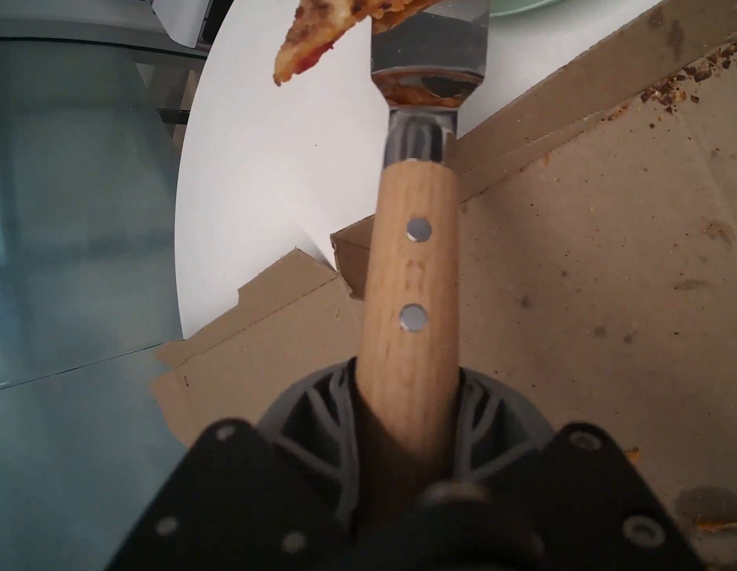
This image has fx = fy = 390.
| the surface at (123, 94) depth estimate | 120.5 centimetres. |
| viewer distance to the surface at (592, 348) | 18.8 centimetres. |
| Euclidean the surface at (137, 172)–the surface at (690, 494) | 125.6 centimetres. |
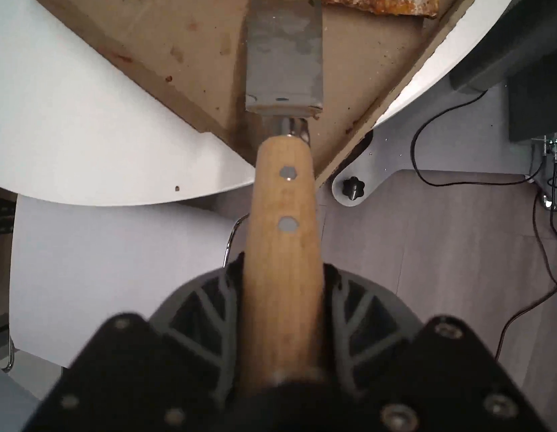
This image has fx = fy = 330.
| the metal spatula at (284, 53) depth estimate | 17.9 centimetres. |
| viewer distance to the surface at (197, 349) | 8.0 centimetres. |
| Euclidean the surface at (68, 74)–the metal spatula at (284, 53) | 22.1 centimetres. |
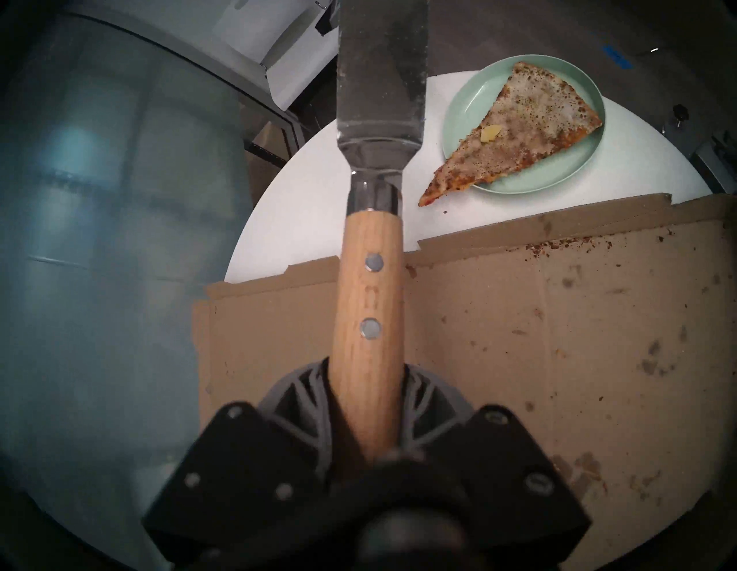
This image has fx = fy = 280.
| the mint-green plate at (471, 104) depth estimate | 33.2 centimetres. |
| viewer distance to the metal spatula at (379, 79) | 12.1 centimetres. |
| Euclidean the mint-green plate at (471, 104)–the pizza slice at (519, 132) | 8.8 centimetres. |
